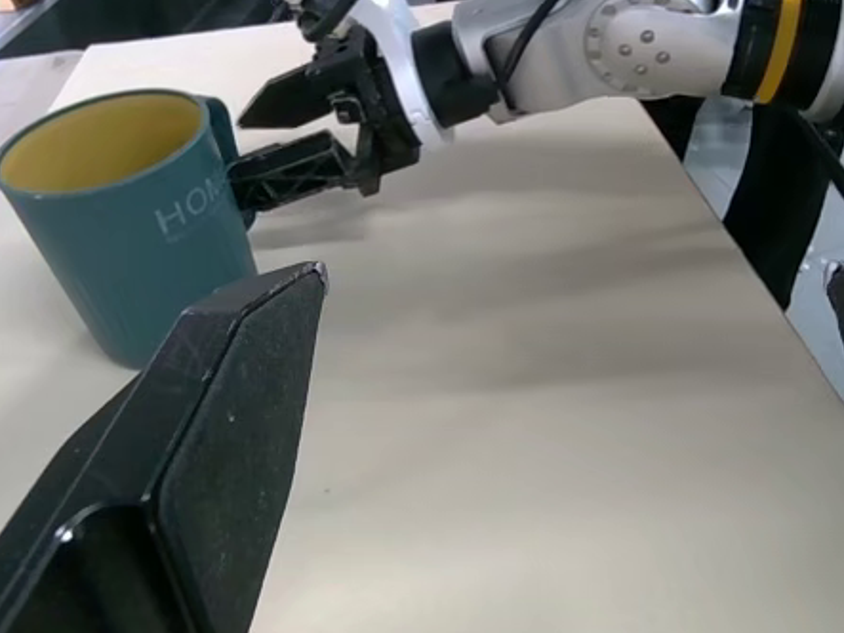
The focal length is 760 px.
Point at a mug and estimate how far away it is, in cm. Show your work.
Position in the image: (119, 220)
Opposite edges: (51, 268), (226, 156)
Size in pixels = √((226 - 51)² + (268 - 156)²) = 208 px
Real size ≈ 7.7 cm
Depth = focal length × real size / size in pixels = 760 × 7.7 / 208 = 28.1 cm
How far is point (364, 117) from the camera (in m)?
0.35
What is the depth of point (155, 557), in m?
0.06
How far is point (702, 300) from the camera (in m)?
0.33
